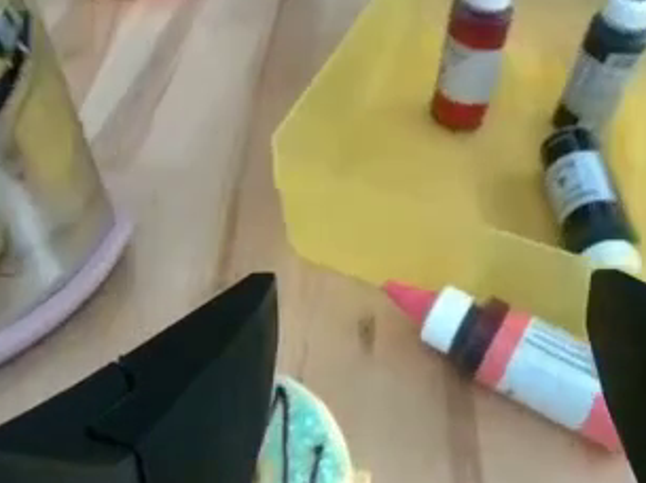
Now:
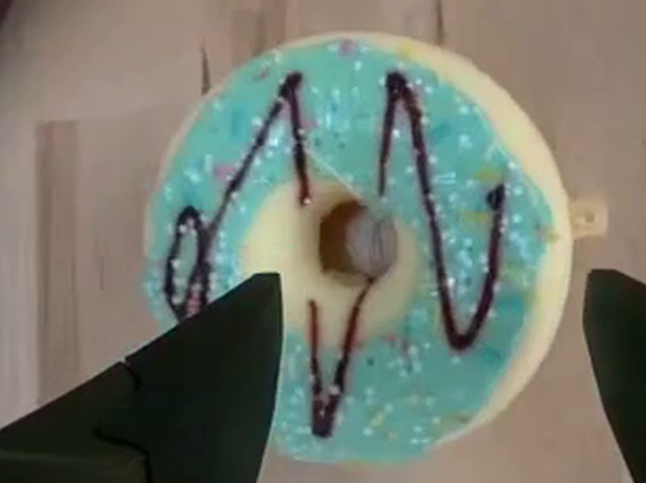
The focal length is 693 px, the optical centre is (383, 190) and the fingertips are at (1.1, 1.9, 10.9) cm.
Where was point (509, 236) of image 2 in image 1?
[322, 469]
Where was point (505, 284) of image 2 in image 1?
out of view
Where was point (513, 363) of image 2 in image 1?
out of view
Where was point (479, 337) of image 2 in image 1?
out of view
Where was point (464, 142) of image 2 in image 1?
[308, 421]
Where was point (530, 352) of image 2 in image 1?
out of view
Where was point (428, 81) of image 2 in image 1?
[295, 392]
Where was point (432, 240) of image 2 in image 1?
[284, 466]
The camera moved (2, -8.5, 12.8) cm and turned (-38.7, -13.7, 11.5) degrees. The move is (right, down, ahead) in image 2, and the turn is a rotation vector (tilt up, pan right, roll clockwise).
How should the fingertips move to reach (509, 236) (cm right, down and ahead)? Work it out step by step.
Match in image 1: (322, 469)
Lens distortion: small
Corrected for the turn = (322, 469) rotated by (38.7, 13.7, -11.5) degrees = (501, -29)
Parallax in y = -29 - 236 = -265 px
Pixels from centre = -29 - 190 = -219 px
Depth = (focal length × move down - pixels from centre × move ahead) / parallax = (693 × (-8.5) - (-219) × 12.8) / (-265) = (-5890.5 - (-2803.2)) / (-265) = -3087.3 / (-265) = 11.7 cm
Right of the camera = (x - centre x) × depth / focal length = (509 - 383) × 11.7 / 693 = 2.1 cm
Down from the camera = (y - centre y) × depth / focal length = (236 - 190) × 11.7 / 693 = 0.8 cm
Offset = (right, down, depth) - fingertips = (2.1, 0.8, 11.7) - (1.1, 1.9, 10.9) = (1.0, -1.1, 0.8) cm
Between the fingers? maybe
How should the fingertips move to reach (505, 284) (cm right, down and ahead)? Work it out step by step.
Match in image 1: out of view, so can't triangulate
Estimated depth ≈ 11.7 cm
Right of the camera = (x - centre x) × depth / focal length = (505 - 383) × 11.7 / 693 = 2.1 cm
Down from the camera = (y - centre y) × depth / focal length = (284 - 190) × 11.7 / 693 = 1.6 cm
Offset = (right, down, depth) - fingertips = (2.1, 1.6, 11.7) - (1.1, 1.9, 10.9) = (1.0, -0.3, 0.8) cm
Between the fingers? maybe
